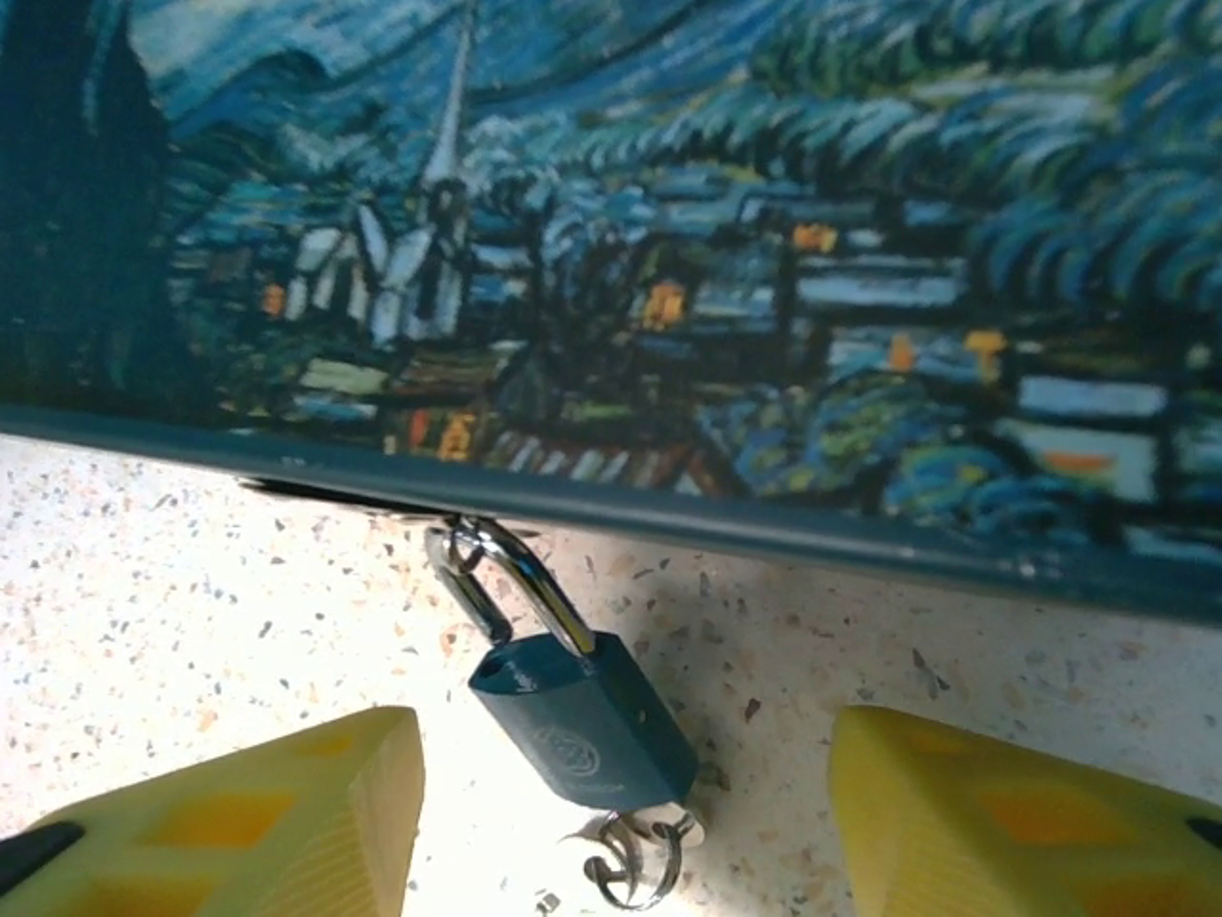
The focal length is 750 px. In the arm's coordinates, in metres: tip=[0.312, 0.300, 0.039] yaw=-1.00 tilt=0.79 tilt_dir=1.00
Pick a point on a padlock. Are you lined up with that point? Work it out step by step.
Padlock: pixel (573, 738)
Where the gripper would land, going straight down: (644, 738)
Error right in the picture ~ -0.009 m
Error up in the picture ~ 0.000 m
Picture right, in the arm's axes = (cos(yaw), sin(yaw)) = (cos(-1.00), sin(-1.00)) = (0.540, -0.841)
Picture up, in the arm's axes = (-sin(yaw), cos(yaw)) = (0.841, 0.540)
Move = error right * picture right + error up * picture up = -0.009 * (0.540, -0.841) + 0.000 * (0.841, 0.540) = (-0.005, 0.008) m
Goal = tip + move = (0.312, 0.300) + (-0.005, 0.008) = (0.307, 0.308) m
Length of the move = sqrt((-0.005)**2 + 0.008**2) = 0.009 m
Lined up (within 0.02 m)? 0.009 < 0.02, so yes
